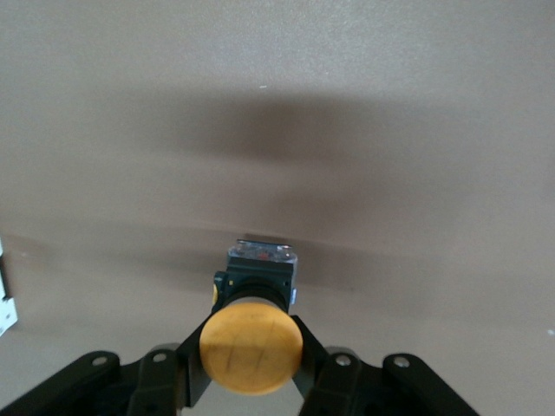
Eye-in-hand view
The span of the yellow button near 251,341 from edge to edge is 3.8cm.
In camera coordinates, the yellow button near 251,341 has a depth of 12.1cm.
